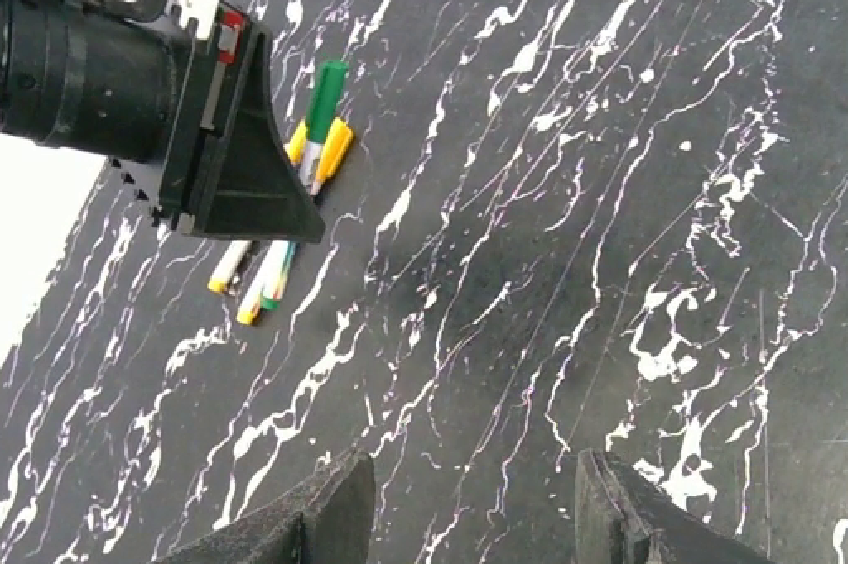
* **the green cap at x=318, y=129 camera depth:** 412 mm
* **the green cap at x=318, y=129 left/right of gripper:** left
